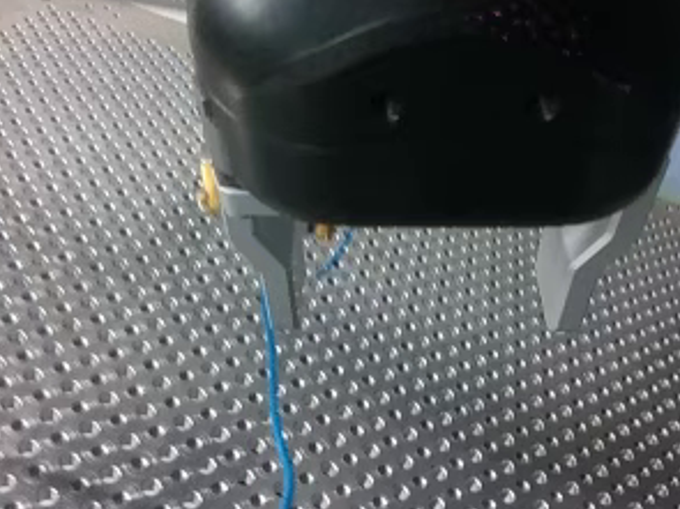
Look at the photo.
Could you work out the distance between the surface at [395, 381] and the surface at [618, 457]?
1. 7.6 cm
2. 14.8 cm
2
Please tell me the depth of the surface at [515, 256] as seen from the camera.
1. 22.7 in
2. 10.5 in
1
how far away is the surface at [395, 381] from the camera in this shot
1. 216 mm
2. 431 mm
2
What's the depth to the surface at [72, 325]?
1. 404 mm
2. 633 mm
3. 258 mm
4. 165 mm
1
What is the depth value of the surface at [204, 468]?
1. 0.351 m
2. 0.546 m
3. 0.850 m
1
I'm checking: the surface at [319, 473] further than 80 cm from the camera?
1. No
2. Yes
1
